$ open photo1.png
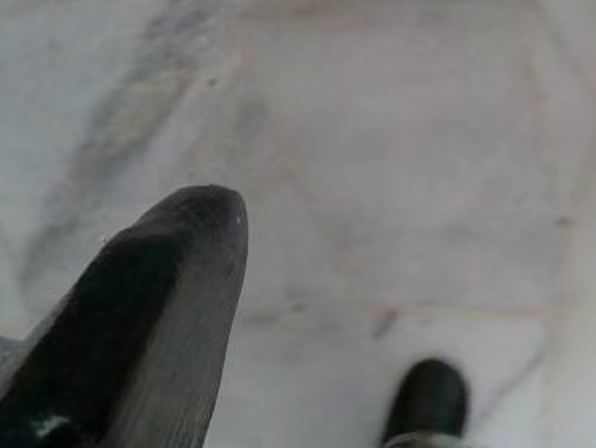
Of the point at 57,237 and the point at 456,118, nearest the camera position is the point at 456,118.
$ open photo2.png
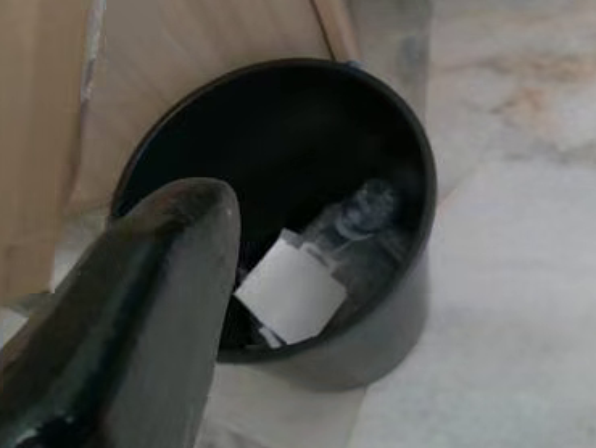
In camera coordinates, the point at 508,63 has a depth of 852 mm.
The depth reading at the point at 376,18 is 941 mm.
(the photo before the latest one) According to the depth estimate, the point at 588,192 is 600 mm from the camera.
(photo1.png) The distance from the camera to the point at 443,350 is 630 mm.
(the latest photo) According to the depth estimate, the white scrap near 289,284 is 723 mm from the camera.
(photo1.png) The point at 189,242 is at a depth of 74 mm.
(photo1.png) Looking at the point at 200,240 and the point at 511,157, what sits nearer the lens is the point at 200,240.
